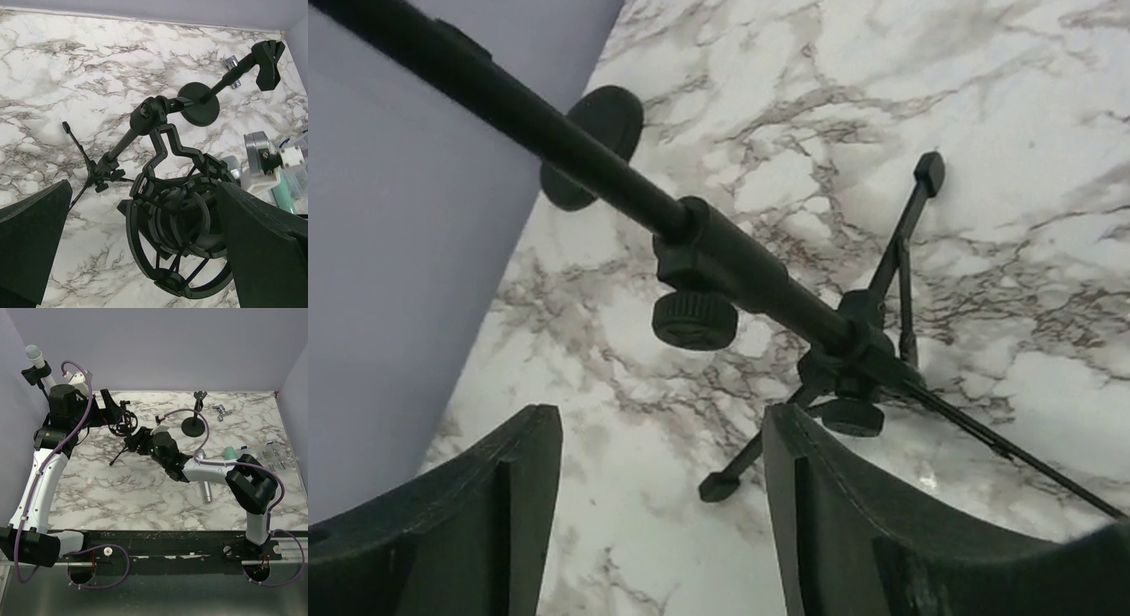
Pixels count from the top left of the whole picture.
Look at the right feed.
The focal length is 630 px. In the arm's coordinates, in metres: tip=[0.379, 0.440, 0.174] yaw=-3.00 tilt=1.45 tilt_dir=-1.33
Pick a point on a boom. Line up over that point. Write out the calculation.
Boom: at (731, 263)
Spot straight below the gripper: (911, 536)
Offset right in the picture ≈ 0.019 m (measured in the arm's xy plane; from this camera angle, the point appears left of the landing spot)
Offset up in the picture ≈ 0.040 m
Picture right, in the arm's axes = (cos(yaw), sin(yaw)) = (cos(-3.00), sin(-3.00)) = (-0.990, -0.141)
Picture up, in the arm's axes = (-sin(yaw), cos(yaw)) = (0.141, -0.990)
Move = offset right · picture right + offset up · picture up = 0.019 · (-0.990, -0.141) + 0.040 · (0.141, -0.990) = (-0.013, -0.042) m
Target = tip + move = (0.379, 0.440) + (-0.013, -0.042) = (0.366, 0.398) m
Length of the move = √((-0.013)² + (-0.042)²) = 0.044 m
Lined up already (within 0.02 m)? 0.044 ≥ 0.02, so no
